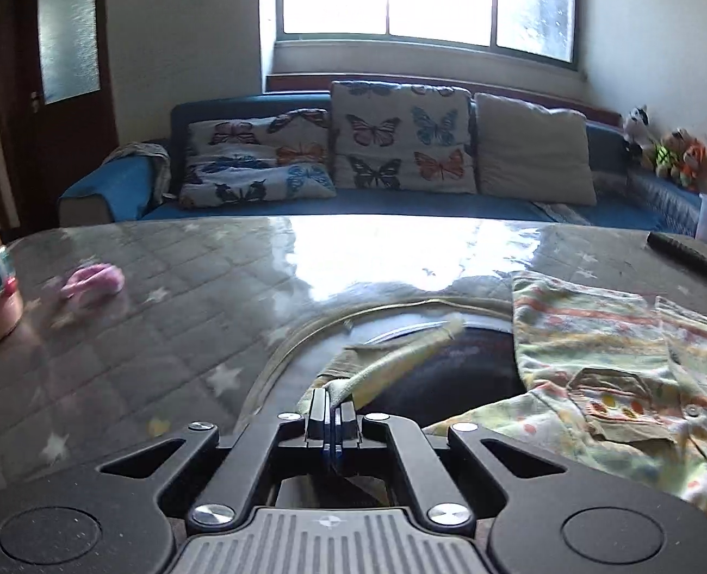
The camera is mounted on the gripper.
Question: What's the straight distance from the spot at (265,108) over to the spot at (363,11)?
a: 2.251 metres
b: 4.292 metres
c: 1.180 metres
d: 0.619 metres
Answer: c

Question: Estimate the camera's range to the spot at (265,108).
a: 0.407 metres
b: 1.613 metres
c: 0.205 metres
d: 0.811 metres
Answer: b

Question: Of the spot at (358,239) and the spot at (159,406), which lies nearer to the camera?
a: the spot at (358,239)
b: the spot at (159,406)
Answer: b

